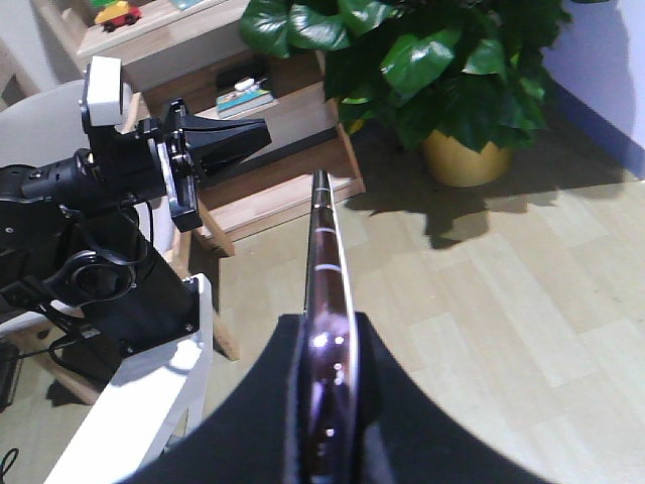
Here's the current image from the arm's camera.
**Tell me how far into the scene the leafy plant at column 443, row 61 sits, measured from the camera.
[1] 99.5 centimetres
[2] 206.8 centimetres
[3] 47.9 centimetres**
1

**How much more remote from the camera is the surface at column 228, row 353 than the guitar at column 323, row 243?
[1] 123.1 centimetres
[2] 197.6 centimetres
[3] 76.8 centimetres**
1

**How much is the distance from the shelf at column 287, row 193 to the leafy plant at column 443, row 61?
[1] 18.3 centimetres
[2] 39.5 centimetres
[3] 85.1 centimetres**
3

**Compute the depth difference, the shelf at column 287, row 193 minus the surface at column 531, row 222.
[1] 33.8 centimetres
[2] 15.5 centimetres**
1

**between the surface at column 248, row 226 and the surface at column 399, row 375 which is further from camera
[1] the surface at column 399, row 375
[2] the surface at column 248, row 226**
2

